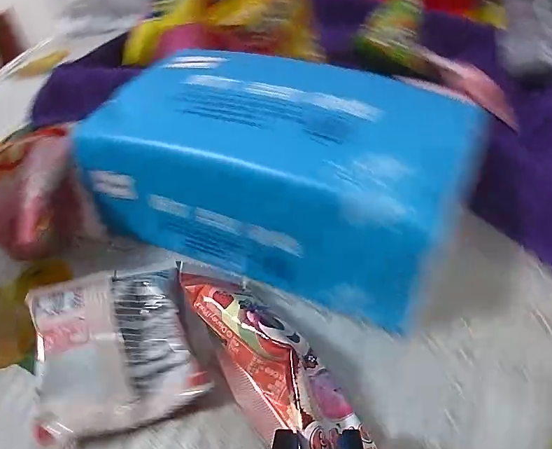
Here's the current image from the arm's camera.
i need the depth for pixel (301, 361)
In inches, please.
5.0 inches
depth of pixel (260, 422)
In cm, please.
12.1 centimetres
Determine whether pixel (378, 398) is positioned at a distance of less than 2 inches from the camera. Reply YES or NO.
NO
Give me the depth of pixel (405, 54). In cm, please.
26.7 centimetres
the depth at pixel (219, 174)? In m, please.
0.144 metres
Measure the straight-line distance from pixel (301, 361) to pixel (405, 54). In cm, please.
22.6 centimetres
